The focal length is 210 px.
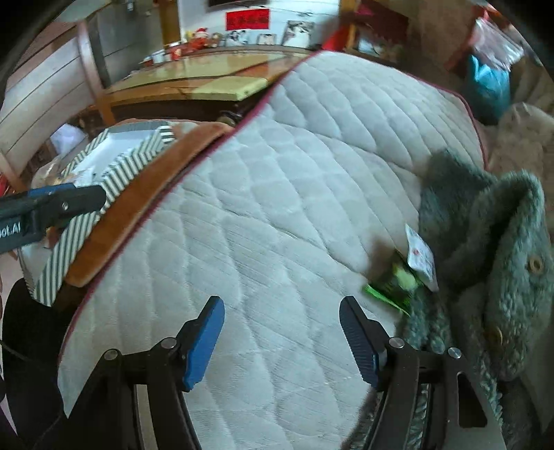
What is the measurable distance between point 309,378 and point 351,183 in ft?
0.877

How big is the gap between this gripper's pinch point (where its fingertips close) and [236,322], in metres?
0.080

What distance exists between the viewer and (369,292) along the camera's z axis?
0.670 ft

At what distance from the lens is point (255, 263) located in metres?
0.218

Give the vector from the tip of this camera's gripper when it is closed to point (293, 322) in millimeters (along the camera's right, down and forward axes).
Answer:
(14, 36, 64)

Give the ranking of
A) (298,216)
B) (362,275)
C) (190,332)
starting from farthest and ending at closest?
(298,216)
(362,275)
(190,332)

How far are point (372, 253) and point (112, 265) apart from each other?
1.083ft

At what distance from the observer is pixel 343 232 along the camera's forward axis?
9.83 inches

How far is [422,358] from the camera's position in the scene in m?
0.061

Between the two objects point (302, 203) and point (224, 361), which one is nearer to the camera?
point (224, 361)

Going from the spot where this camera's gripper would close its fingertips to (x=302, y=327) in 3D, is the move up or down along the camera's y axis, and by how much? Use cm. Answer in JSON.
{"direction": "down", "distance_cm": 4.1}

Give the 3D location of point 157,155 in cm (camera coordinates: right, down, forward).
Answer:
(-19.0, -14.3, 27.6)

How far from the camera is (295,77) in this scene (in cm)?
37.2

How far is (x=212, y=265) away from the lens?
21.6 cm

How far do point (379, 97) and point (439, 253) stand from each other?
1.085 ft

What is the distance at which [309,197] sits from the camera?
0.271 meters

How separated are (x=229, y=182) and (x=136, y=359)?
0.828ft

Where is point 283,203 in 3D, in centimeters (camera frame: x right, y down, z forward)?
(0.7, -5.3, 26.2)

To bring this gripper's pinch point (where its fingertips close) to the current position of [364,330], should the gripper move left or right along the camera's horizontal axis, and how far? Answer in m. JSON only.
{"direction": "right", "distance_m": 0.036}

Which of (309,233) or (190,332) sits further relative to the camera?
(309,233)

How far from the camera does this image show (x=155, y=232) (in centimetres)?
24.1

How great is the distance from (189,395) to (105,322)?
0.438ft

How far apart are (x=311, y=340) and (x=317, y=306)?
0.113ft

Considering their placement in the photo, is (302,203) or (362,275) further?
(302,203)

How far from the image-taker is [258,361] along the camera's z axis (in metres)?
0.173

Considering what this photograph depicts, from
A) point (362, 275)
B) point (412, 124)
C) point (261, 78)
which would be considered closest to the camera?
point (362, 275)

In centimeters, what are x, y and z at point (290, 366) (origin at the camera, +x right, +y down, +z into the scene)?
(1.1, 11.0, 17.4)
